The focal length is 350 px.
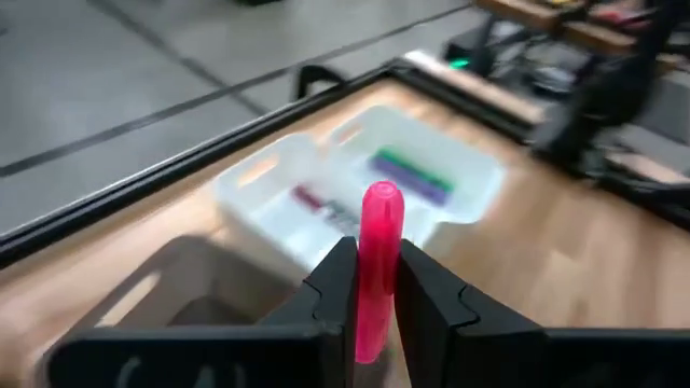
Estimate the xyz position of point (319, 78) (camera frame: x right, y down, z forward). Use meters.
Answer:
(-0.051, -0.219, 0.643)

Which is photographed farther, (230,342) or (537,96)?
(537,96)

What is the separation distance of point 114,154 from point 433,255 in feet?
5.789

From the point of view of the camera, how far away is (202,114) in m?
2.002

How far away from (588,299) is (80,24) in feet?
11.150

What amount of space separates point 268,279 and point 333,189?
0.175m

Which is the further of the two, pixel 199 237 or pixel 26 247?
pixel 26 247

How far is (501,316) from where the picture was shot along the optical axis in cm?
6.2

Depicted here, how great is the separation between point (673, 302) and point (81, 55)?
9.843 feet

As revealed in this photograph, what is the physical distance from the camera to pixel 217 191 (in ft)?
1.093

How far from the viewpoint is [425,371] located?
7.5cm

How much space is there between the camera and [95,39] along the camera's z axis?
2427mm

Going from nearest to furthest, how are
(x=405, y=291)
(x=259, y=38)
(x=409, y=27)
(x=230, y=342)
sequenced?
(x=230, y=342), (x=405, y=291), (x=259, y=38), (x=409, y=27)

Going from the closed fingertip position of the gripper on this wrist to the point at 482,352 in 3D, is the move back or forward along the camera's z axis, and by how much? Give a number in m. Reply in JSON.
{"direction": "back", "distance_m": 0.058}

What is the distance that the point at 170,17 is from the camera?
112.68 inches

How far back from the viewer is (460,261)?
0.420m

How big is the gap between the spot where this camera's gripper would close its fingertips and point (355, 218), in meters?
0.316

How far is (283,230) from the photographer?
15.93 inches

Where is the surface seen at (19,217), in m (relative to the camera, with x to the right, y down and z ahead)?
(-1.269, 0.079, 1.340)

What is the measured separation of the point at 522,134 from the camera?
63.3 centimetres

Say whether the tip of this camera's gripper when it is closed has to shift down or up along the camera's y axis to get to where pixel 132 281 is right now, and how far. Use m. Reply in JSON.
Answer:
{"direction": "down", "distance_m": 0.045}

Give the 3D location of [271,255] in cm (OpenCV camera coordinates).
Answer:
(-6.9, 5.3, 31.6)

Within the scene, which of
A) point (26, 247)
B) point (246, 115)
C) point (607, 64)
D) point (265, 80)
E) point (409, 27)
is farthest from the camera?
point (409, 27)

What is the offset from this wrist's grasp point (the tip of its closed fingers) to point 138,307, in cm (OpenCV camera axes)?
(-17.6, 6.9, 16.5)

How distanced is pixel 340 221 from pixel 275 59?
2.511 m

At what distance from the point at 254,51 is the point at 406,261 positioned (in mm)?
2926

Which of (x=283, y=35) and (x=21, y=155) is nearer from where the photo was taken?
(x=21, y=155)
